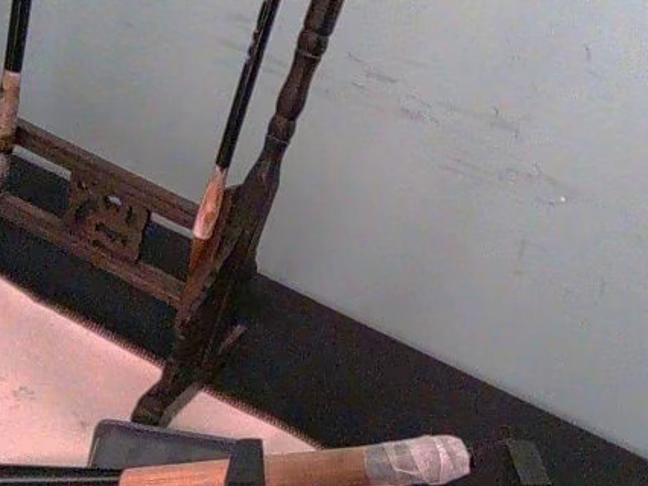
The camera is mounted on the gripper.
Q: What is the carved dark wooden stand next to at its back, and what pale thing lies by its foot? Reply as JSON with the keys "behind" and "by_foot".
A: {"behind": "plain pale wall or panel", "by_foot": "pale pinkish sheet or mat"}
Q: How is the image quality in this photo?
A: Grainy and a bit soft
Q: Find the real distance, not the image one, between the point at column 160, row 263 and the brush at column 301, row 476. Roughly is fine.
A: 31 centimeters.
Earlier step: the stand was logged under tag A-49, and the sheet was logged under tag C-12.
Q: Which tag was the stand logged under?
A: A-49
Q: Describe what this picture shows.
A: A close, tilted view shows a carved dark wooden stand with brush-like items hanging from it, on a dark surface with a pale sheet, and part of a tool wrapped at its tip in the foreground.
Q: Give me the range from the camera to the brush at column 301, row 476. Roughly is fine.
A: 19 centimeters.
